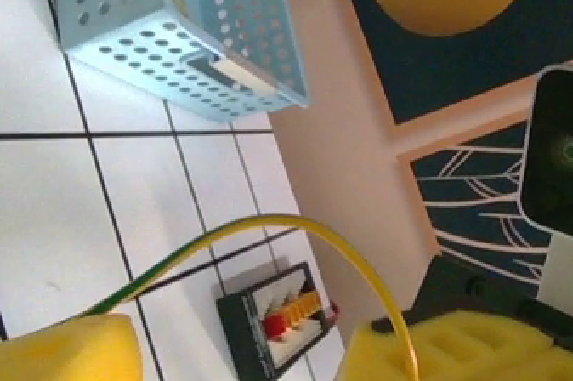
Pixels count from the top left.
Input: In which horizontal direction in the image should the gripper be moved to line up with the blue basket seen at (209, 45)?
Output: left
Input: Say the robot moves its gripper 60 cm forward in the direction it's pointing. Would the fingertips end up past where they'd be level with the blue basket seen at (209, 45)?
Output: yes
